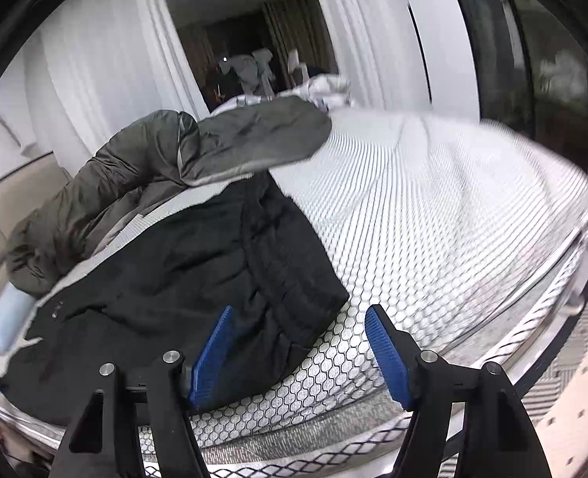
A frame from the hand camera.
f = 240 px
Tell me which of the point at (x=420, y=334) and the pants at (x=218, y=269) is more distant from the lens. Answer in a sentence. Seen from the camera, of the point at (x=420, y=334) and the pants at (x=218, y=269) the further one is the pants at (x=218, y=269).
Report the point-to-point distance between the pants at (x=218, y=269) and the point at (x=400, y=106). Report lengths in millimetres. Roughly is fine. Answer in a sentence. The pants at (x=218, y=269) and the point at (x=400, y=106) sit about 1916 mm from each other.
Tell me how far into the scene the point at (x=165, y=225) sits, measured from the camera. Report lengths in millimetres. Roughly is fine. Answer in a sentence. From where the picture was taken, the point at (x=165, y=225) is about 444 mm away.
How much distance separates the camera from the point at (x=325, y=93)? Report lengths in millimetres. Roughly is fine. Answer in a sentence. Relative to the camera, the point at (x=325, y=93) sits at a depth of 1207 mm.
